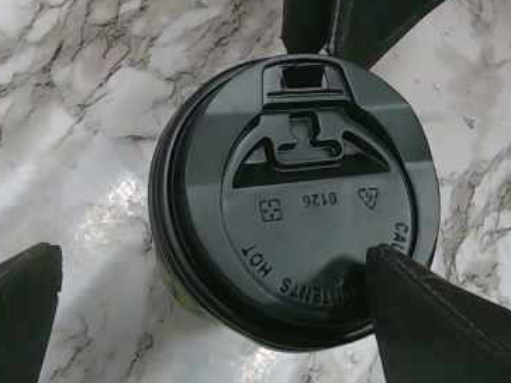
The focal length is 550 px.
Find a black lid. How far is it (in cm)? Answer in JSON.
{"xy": [292, 168], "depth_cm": 15.8}
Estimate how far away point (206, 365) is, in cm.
25.4
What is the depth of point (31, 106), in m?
0.26
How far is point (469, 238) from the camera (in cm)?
32.3
